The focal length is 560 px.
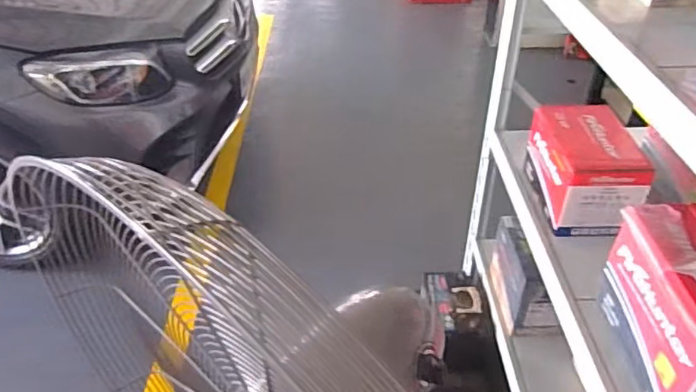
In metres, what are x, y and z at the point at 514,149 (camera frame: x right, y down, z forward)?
(0.472, -0.132, 1.574)

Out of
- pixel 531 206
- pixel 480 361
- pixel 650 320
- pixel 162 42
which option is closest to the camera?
pixel 650 320

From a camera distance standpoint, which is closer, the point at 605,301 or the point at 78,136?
the point at 605,301

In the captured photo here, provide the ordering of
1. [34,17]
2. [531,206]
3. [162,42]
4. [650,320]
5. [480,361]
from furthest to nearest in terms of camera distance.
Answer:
[34,17] → [162,42] → [480,361] → [531,206] → [650,320]

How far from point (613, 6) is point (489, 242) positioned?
822mm

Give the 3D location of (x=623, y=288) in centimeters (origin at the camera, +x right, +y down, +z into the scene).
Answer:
(50.9, 17.0, 102.6)

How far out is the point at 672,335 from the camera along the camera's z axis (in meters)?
0.879

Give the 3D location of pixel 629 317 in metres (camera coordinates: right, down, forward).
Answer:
(0.514, 0.223, 1.015)

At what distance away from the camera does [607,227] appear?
3.996ft

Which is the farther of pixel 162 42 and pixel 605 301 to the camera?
pixel 162 42

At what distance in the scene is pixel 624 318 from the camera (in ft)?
3.408

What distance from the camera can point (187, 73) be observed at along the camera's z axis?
80.27 inches

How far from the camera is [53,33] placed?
2501mm

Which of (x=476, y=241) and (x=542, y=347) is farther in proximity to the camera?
(x=476, y=241)

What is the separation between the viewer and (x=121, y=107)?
2.002 m

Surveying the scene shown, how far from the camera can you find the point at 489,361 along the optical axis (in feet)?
5.280

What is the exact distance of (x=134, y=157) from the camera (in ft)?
6.808

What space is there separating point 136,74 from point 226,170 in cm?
83.4

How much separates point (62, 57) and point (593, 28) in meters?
1.605

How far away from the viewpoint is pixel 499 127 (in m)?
1.624

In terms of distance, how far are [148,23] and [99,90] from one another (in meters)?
0.472

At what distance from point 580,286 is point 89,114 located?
65.84 inches

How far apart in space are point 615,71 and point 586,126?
0.433 metres
